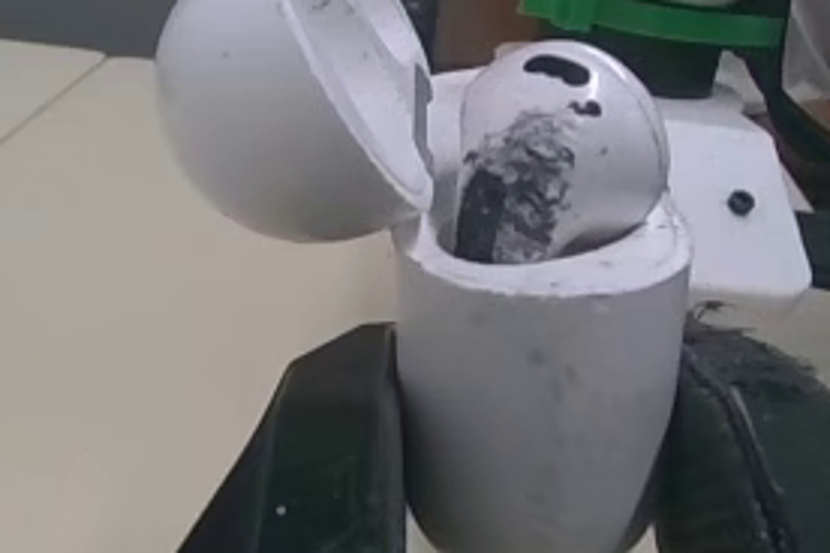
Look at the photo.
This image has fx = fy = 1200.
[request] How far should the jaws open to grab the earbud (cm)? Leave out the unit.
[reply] 1.4
